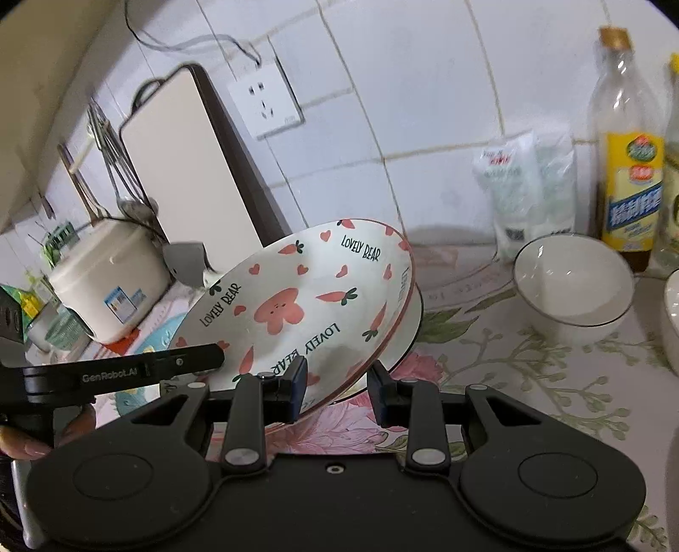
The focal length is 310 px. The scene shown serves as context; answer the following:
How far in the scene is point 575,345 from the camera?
22.5cm

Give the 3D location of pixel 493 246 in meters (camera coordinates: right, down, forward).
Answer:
(0.203, -0.063, 0.368)

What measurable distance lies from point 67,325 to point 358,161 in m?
0.803

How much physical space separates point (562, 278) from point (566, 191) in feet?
0.315

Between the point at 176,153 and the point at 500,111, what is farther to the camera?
the point at 176,153

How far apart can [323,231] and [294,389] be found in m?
0.159

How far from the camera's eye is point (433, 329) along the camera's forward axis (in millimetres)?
310

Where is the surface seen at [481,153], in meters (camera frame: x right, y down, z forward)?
(0.154, -0.150, 0.284)

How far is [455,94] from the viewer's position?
0.268m

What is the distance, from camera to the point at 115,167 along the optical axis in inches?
20.69

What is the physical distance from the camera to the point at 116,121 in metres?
0.463

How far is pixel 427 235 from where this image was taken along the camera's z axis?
0.415 meters

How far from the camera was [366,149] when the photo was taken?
362 millimetres

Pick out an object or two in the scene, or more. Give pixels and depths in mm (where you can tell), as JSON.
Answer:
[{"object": "white plastic pouch", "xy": [526, 191], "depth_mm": 274}, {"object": "white socket", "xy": [265, 104], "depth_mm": 353}, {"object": "yellow-labelled oil bottle", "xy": [630, 170]}, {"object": "cream rice cooker", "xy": [113, 276], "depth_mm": 519}, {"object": "table", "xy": [531, 382], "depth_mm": 223}]

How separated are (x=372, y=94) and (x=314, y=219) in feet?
0.711

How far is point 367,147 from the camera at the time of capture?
0.359 meters

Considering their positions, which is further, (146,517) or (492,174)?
(492,174)

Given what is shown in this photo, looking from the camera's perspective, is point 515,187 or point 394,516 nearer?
point 394,516
